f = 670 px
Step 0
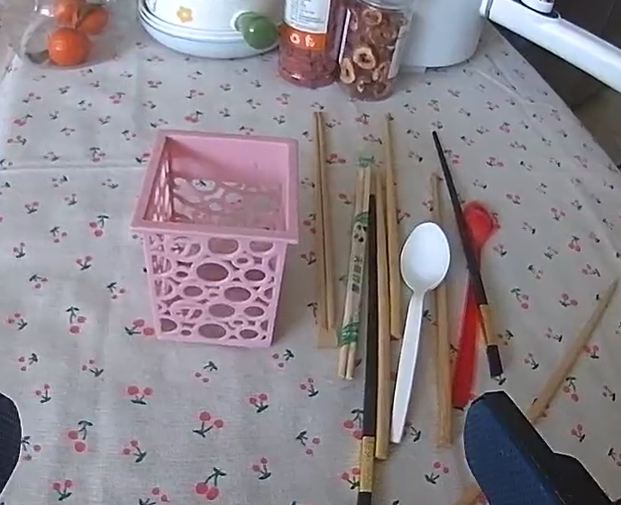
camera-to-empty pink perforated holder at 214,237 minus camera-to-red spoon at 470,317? -113 millimeters
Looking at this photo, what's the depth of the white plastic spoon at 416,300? 347 millimeters
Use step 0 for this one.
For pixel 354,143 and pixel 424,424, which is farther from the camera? pixel 354,143
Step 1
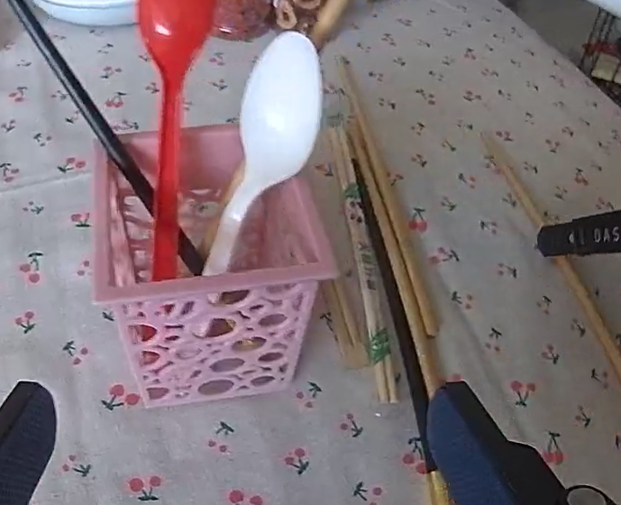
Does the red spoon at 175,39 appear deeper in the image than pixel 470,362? no
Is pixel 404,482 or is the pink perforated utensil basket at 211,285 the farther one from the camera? pixel 404,482
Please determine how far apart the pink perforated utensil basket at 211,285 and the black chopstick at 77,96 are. 88 millimeters
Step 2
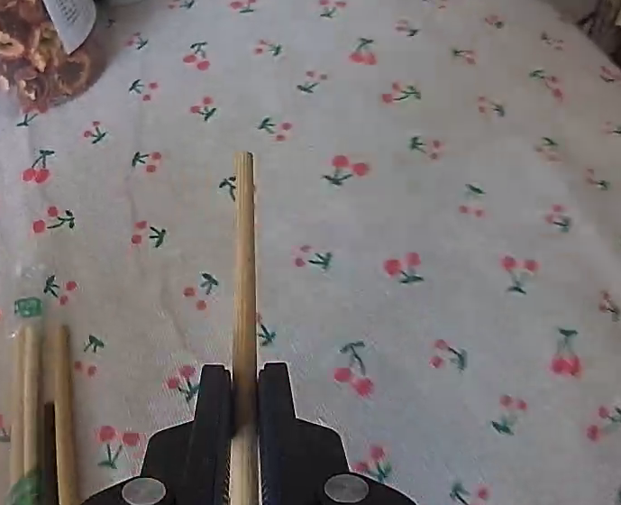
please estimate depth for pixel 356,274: 191 millimeters
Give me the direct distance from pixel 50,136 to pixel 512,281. 196 millimeters
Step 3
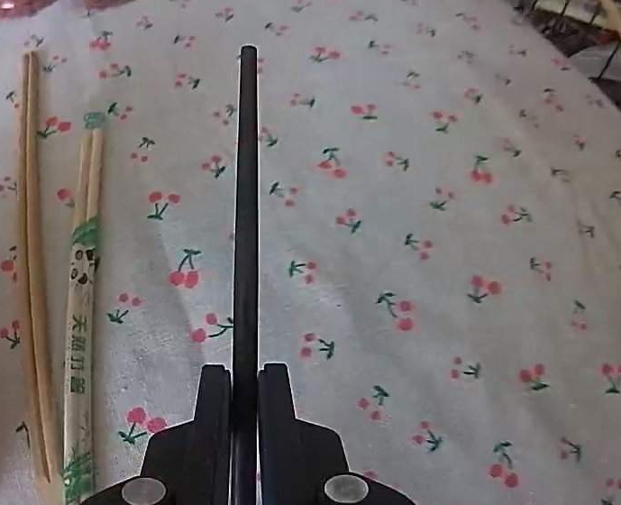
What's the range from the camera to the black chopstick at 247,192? 132 millimeters
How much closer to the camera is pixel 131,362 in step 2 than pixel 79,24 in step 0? 330 millimeters
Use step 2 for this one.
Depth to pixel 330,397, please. 172 millimeters
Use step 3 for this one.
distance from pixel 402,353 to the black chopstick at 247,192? 111 millimeters
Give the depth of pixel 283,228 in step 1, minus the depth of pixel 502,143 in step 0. -301 millimeters
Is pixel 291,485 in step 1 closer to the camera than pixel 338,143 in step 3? yes
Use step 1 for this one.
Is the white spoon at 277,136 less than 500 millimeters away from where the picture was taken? yes
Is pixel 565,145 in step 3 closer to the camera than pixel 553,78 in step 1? yes
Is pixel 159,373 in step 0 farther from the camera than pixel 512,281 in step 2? yes
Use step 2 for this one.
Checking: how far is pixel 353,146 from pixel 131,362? 116 millimeters
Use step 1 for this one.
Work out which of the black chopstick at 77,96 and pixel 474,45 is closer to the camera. the black chopstick at 77,96
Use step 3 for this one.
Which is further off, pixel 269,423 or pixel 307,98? pixel 307,98
